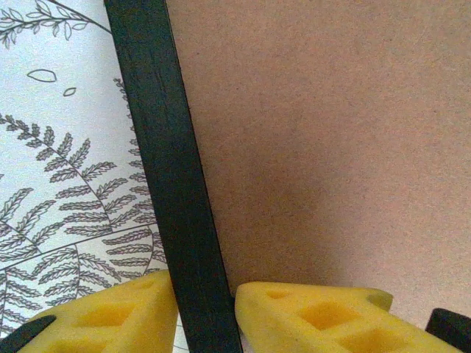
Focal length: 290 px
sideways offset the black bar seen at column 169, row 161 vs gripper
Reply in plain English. The side-to-side move that centers the gripper on the black bar seen at column 169, row 161 is 0.021 metres left.
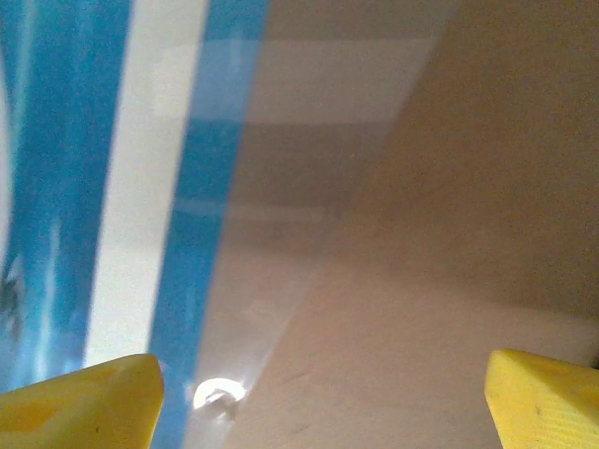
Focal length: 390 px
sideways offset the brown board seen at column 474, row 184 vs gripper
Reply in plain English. The side-to-side move that centers the gripper on the brown board seen at column 474, row 184 is 0.044 metres right.
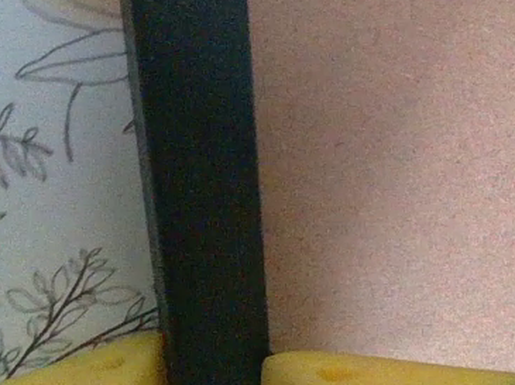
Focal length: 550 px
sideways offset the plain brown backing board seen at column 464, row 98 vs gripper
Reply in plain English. The side-to-side move that centers the gripper on the plain brown backing board seen at column 464, row 98 is 0.038 metres right.
